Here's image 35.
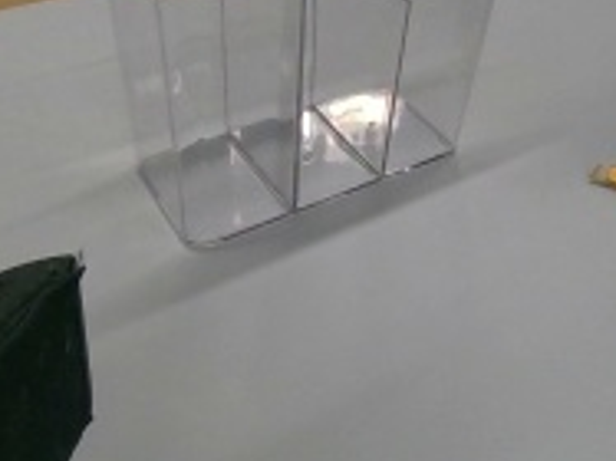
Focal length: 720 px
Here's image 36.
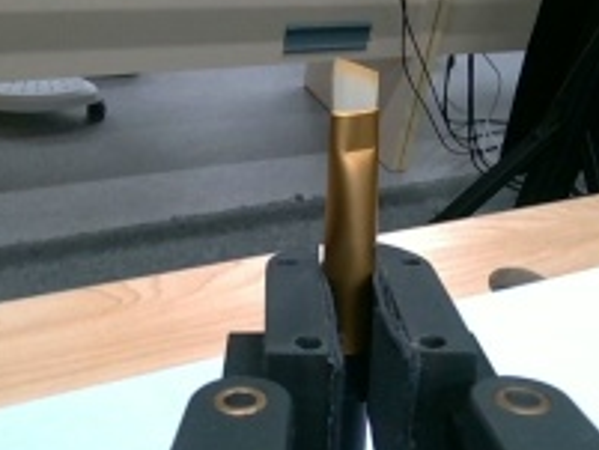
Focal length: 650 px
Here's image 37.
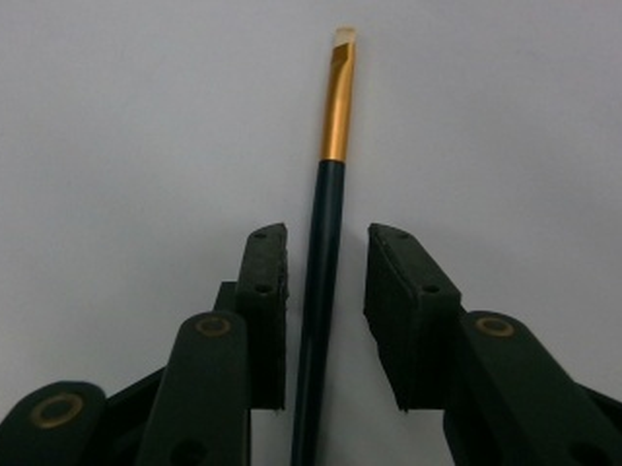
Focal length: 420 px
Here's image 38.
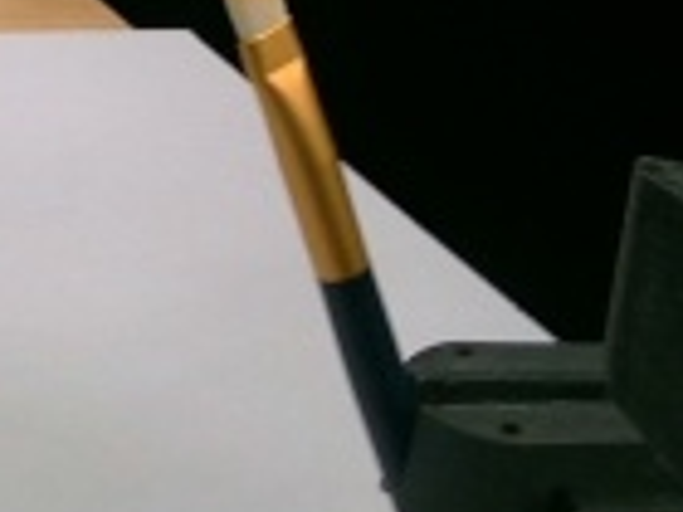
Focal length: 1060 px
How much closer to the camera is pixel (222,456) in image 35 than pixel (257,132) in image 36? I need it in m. 1.615 m
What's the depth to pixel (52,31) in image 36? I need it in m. 1.202 m
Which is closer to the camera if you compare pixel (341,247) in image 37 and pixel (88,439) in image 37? Pixel (88,439) in image 37
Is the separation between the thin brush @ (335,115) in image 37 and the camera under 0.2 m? Yes
